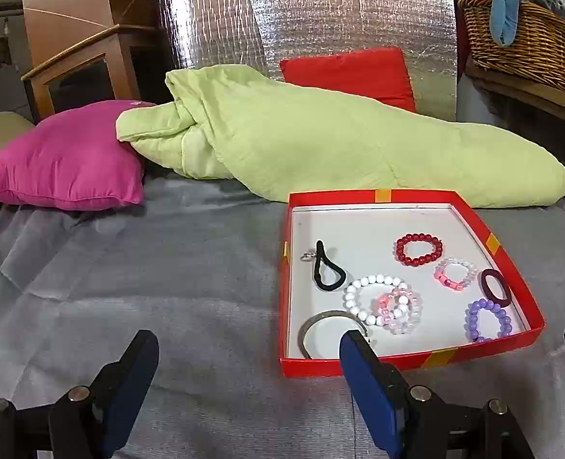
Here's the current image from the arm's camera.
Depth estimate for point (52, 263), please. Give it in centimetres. 40.2 centimetres
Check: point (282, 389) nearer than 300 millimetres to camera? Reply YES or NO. YES
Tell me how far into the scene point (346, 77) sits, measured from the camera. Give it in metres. 0.833 metres
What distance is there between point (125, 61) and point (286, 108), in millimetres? 629 millimetres
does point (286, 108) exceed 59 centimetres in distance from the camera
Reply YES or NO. NO
